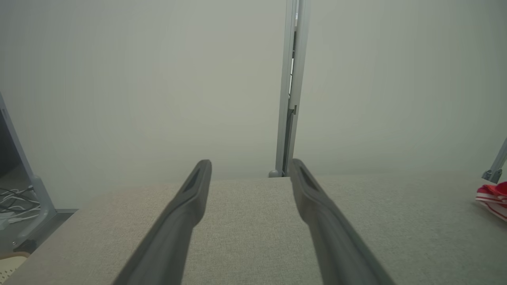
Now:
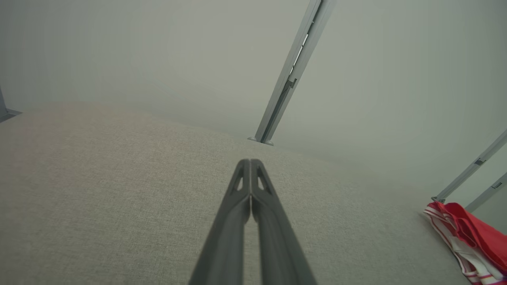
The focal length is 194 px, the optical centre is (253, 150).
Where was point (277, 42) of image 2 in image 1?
[267, 80]
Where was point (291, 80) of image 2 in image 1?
[292, 107]
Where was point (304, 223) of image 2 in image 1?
hidden
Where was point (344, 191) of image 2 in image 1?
[379, 205]
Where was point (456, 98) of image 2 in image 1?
[465, 66]
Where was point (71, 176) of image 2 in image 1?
[121, 269]
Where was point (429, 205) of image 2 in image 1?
[479, 190]
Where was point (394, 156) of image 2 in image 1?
[424, 143]
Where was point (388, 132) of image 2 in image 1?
[407, 122]
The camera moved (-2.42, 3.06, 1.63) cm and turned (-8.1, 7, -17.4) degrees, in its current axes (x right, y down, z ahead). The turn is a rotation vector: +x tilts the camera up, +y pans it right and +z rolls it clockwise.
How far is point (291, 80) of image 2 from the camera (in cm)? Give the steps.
Same point in image 1: (292, 107)
Lens distortion: small
Without the rotation = (292, 107) rotated by (8.1, -7, 17.4) degrees = (284, 89)
Parallax in y = 89 - 80 = 9 px, too small to triangulate
Depth by eye: about 70.3 cm
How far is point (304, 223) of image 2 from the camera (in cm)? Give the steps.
Same point in image 1: hidden, so can't triangulate
Depth by eye: about 29.2 cm
